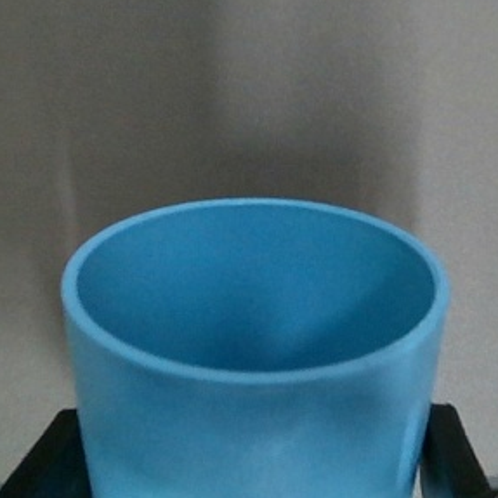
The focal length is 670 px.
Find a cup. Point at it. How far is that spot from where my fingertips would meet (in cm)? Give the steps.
Where the fingertips would meet: at (258, 432), depth ≈ 16.4 cm
Cup: at (254, 340), depth ≈ 17.9 cm
Forward = object depth - fingertip depth = 17.9 - 16.4 = 1.5 cm
Right of the fingertips ≈ -0.2 cm
Down from the fingertips ≈ -1.9 cm
Total distance = sqrt(forward^2 + right^2 + down^2) = sqrt(1.5^2 + (-0.2)^2 + (-1.9)^2) = 2.4 cm
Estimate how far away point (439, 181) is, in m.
0.189
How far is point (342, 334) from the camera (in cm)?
17.4
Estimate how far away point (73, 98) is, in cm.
17.4
